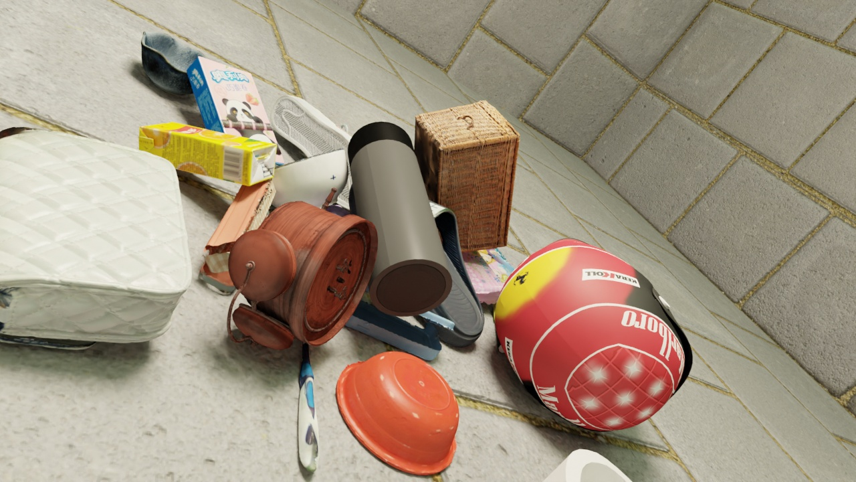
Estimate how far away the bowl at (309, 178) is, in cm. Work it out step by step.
Opposite edges: (275, 192), (348, 174)
Real size ~ 9.3 cm
Size in pixels = sqrt((348 - 275)**2 + (192 - 174)**2) = 75 px
Focal length ~ 610 px
Distance = focal length * real size / size in pixels = 610 * 9.3 / 75 = 75.6 cm
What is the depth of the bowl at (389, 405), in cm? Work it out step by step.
Opposite edges: (340, 413), (459, 413)
Real size ~ 10.9 cm
Size in pixels = 459 - 340 = 119 px
Distance = focal length * real size / size in pixels = 610 * 10.9 / 119 = 55.9 cm
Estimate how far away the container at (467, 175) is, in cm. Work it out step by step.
Opposite edges: (469, 104), (469, 251)
Real size ~ 20.8 cm
Size in pixels = 251 - 104 = 147 px
Distance = focal length * real size / size in pixels = 610 * 20.8 / 147 = 86.3 cm
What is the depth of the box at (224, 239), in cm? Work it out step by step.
Opposite edges: (272, 179), (221, 294)
Real size ~ 13.0 cm
Size in pixels = sqrt((272 - 221)**2 + (294 - 179)**2) = 126 px
Distance = focal length * real size / size in pixels = 610 * 13.0 / 126 = 62.9 cm
